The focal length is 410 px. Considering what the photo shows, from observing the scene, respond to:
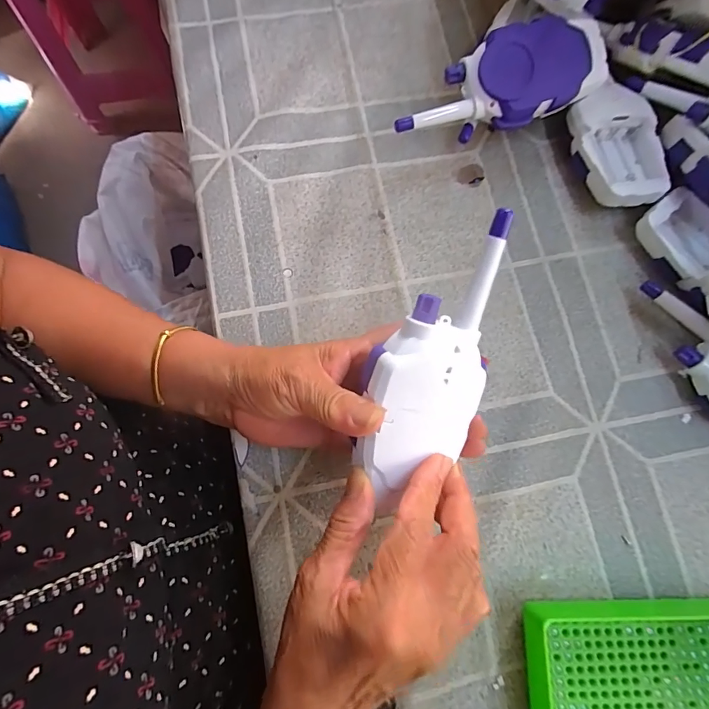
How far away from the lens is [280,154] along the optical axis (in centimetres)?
33.5

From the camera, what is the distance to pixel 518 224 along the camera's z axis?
0.330 meters

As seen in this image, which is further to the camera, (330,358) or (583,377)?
(583,377)

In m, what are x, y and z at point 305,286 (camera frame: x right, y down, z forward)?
(-0.037, -0.052, 0.314)

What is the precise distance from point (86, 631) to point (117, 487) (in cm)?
6.4

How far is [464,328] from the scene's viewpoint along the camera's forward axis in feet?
0.693

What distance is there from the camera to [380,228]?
1.072ft

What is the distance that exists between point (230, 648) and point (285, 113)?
403mm

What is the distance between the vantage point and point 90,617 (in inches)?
7.08

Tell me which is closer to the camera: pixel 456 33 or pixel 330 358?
pixel 330 358

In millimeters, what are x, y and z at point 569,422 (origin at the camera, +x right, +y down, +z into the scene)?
(156, 49, 296)

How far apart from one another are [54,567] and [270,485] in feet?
0.420

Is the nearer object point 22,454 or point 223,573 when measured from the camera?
point 22,454

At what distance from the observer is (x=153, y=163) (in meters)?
0.519

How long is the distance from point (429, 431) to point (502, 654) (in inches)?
6.79

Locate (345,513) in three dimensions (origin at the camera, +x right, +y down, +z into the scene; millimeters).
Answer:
(-4, 81, 210)

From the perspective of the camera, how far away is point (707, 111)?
0.292 meters

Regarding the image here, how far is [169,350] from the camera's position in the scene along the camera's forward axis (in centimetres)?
26.3

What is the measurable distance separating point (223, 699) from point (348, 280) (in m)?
0.301

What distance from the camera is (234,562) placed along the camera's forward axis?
295 millimetres

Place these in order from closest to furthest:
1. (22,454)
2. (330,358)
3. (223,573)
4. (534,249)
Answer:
(22,454), (330,358), (223,573), (534,249)

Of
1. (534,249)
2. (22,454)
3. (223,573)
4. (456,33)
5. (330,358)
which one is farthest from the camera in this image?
(456,33)
